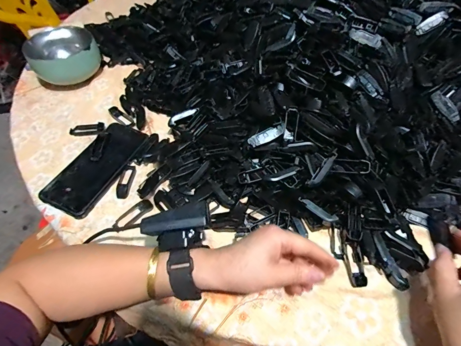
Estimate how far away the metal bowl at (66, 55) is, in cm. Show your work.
Opposite edges: (23, 55), (101, 55)
Real size across the view ~ 15.1 cm
Apparent size = 101 - 23 = 78 px
Focal length ~ 280 px
Depth = focal length * real size / apparent size = 280 * 15.1 / 78 = 54.2 cm
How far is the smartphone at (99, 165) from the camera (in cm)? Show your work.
Opposite edges: (57, 209), (136, 130)
Real size across the view ~ 16.8 cm
Apparent size = sqrt((136 - 57)**2 + (209 - 130)**2) = 112 px
Depth = focal length * real size / apparent size = 280 * 16.8 / 112 = 42.0 cm
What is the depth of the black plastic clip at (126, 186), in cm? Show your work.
Opposite edges: (131, 165), (119, 199)
Real size across the view ~ 5.2 cm
Apparent size = sqrt((131 - 119)**2 + (199 - 165)**2) = 36 px
Depth = focal length * real size / apparent size = 280 * 5.2 / 36 = 40.4 cm
